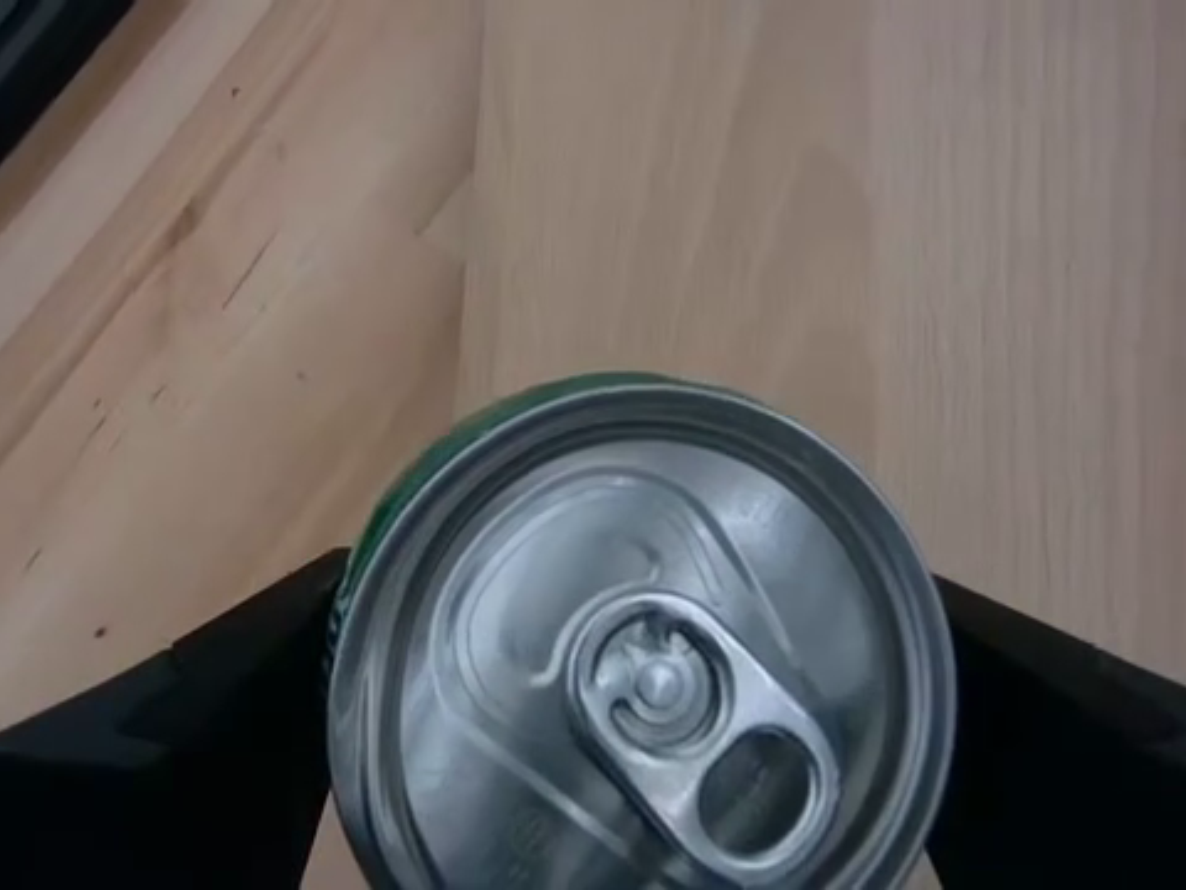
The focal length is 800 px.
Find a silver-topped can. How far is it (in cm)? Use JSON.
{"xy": [641, 693], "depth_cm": 6.3}
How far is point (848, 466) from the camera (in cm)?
6.9
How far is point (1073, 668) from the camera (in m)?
0.07
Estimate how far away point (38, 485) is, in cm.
23.7
